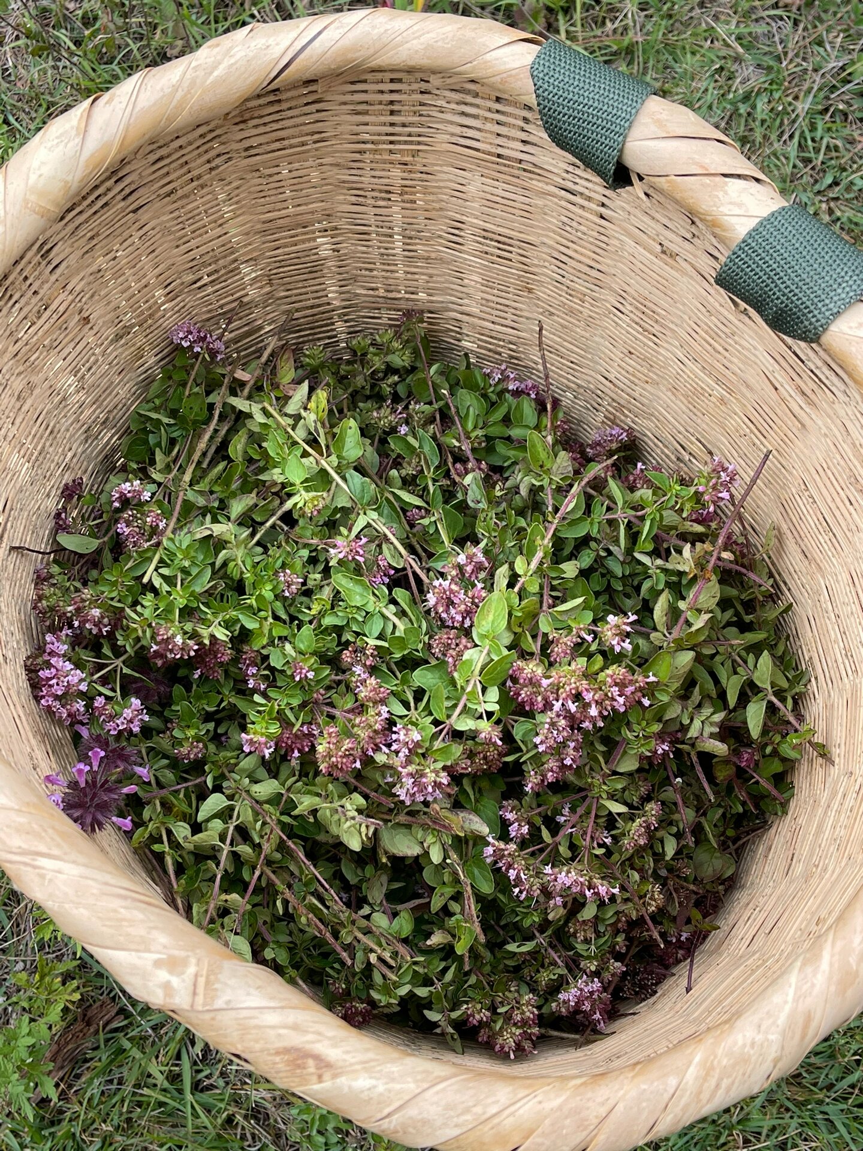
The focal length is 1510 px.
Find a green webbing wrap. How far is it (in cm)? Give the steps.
Pixel: (586, 107)
Edges: (546, 41), (627, 182)
Size in pixels = √((627 - 546)² + (182 - 41)²) = 163 px
Actual size ≈ 6.7 cm
Distance = focal length · actual size / size in pixels = 1510 · 6.7 / 163 = 62.1 cm
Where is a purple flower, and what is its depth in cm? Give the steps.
Pixel: (97, 785)
Edges: (77, 824), (118, 746)
Size in pixels = √((118 - 77)² + (824 - 746)²) = 88 px
Actual size ≈ 3.6 cm
Distance = focal length · actual size / size in pixels = 1510 · 3.6 / 88 = 61.8 cm
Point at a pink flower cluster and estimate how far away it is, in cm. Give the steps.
Pixel: (545, 876)
Edges: (483, 850), (609, 901)
Size in pixels = √((609 - 483)² + (901 - 850)²) = 136 px
Actual size ≈ 5.6 cm
Distance = focal length · actual size / size in pixels = 1510 · 5.6 / 136 = 62.2 cm
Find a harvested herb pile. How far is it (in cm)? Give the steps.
Pixel: (419, 680)
Edges: (68, 485), (735, 864)
Size in pixels = √((735 - 68)² + (864 - 485)²) = 767 px
Actual size ≈ 33.9 cm
Distance = focal length · actual size / size in pixels = 1510 · 33.9 / 767 = 66.7 cm
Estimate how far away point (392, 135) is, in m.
0.705
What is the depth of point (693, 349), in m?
0.710
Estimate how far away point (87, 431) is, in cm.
72.4
